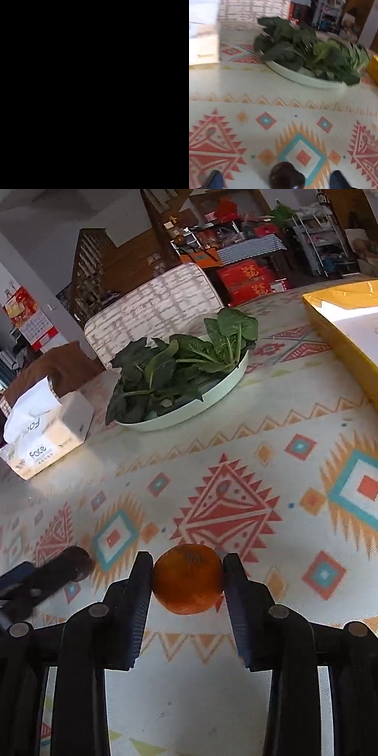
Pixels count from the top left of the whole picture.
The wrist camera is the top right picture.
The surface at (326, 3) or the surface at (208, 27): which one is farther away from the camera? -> Checking the surface at (326, 3) against the surface at (208, 27), the farther from the camera turns out to be the surface at (326, 3).
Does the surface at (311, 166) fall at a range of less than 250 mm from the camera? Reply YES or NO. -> YES
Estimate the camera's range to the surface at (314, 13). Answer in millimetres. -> The distance from the camera to the surface at (314, 13) is 3484 mm.
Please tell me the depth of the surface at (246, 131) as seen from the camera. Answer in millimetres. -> Looking through the camera, the surface at (246, 131) is about 155 mm away.
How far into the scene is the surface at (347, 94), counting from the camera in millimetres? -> The distance from the camera to the surface at (347, 94) is 253 mm.
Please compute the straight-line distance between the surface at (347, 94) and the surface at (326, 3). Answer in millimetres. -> The estimated distance from the surface at (326, 3) to the surface at (347, 94) is 3765 mm.
